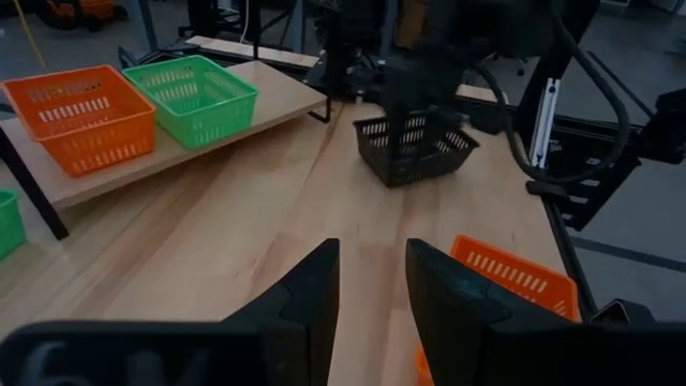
With columns numbered from the left edge, is the column shift that would bring the green basket at x=200, y=119 to the centre positive or negative?
A: negative
B: positive
=> B
In photo terms, if a rope tied to the green basket at x=200, y=119 is pulled rightwards, does the green basket at x=200, y=119 move toward the centre or away from the centre?
A: away from the centre
B: toward the centre
=> B
